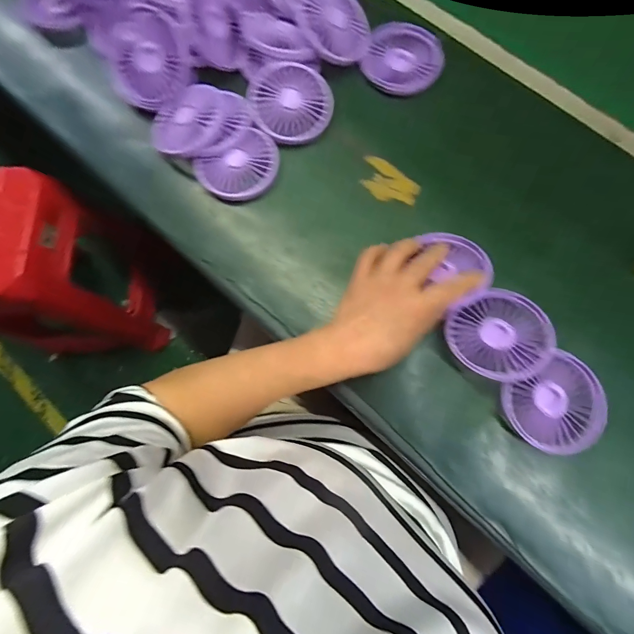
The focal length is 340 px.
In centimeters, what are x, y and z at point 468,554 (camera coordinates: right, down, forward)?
(21.9, 34.4, 49.2)

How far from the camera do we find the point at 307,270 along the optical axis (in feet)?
1.238

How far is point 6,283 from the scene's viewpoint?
633 millimetres

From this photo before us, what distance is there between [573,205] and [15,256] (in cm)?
95.2

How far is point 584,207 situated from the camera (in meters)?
0.478

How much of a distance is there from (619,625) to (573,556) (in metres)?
0.058

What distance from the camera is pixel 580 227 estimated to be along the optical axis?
19.00 inches

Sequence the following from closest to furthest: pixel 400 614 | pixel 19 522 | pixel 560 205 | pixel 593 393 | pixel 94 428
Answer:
pixel 19 522
pixel 400 614
pixel 94 428
pixel 593 393
pixel 560 205

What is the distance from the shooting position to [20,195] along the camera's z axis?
678 millimetres

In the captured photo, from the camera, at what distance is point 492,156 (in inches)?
22.77

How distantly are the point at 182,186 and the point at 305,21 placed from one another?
8.86 inches

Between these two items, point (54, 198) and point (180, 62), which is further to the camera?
point (54, 198)

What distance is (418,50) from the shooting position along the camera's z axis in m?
0.396

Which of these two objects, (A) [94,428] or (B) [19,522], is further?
(A) [94,428]

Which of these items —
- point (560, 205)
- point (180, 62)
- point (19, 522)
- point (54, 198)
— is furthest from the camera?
point (54, 198)

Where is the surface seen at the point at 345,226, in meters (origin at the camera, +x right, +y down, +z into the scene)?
(0.033, -0.106, 0.400)

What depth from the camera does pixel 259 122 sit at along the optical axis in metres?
0.376

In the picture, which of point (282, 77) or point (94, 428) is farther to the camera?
point (282, 77)

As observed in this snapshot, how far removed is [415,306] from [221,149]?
0.889 ft

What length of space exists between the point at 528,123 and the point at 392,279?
43.5 centimetres

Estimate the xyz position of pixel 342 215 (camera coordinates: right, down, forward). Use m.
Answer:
(0.029, -0.118, 0.398)

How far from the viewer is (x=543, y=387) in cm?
31.1

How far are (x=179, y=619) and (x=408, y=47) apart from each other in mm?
534
